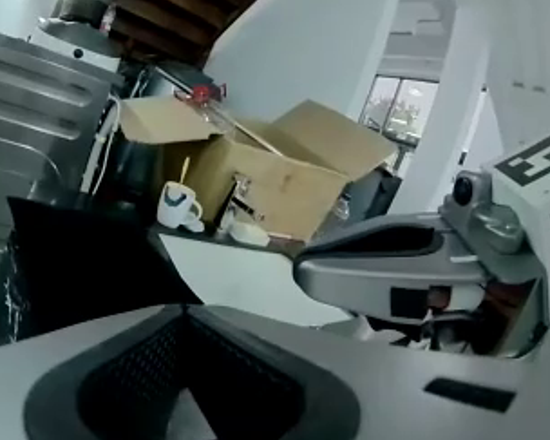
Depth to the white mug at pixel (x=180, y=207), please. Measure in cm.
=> 59.1
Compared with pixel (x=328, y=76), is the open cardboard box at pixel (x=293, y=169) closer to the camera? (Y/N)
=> Y
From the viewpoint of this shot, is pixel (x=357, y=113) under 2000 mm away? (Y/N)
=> Y
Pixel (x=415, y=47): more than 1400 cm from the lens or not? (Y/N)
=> N
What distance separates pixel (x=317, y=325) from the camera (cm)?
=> 54.9
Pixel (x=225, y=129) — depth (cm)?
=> 98.9
